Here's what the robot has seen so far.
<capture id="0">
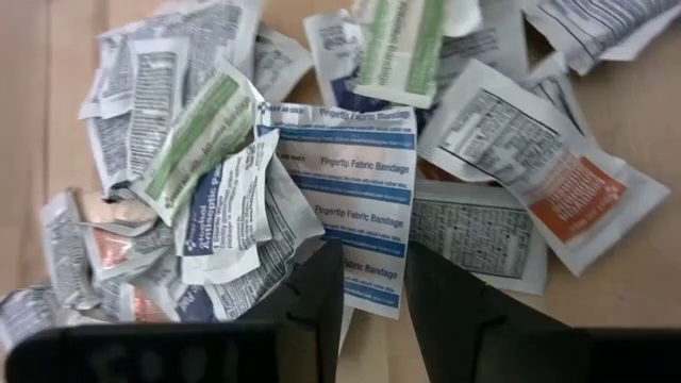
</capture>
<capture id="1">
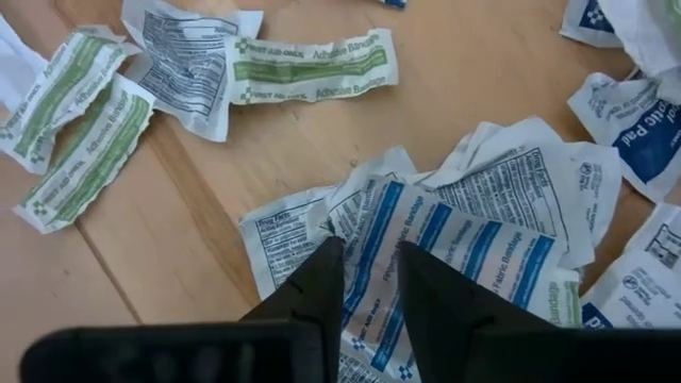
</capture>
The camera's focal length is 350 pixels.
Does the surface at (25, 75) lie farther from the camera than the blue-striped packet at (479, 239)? Yes.
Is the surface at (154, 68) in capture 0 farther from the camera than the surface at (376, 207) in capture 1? Yes.
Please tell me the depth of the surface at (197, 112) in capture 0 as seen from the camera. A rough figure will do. About 11 cm.
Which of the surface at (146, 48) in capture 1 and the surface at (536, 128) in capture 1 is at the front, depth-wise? The surface at (536, 128) in capture 1.
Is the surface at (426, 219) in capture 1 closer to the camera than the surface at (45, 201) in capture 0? Yes.
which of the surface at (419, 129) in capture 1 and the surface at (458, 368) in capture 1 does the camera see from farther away The surface at (419, 129) in capture 1.
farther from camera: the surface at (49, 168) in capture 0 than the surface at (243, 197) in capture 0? Yes.
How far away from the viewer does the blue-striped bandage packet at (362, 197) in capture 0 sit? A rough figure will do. About 10 cm.
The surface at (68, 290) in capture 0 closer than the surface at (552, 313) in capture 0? No.
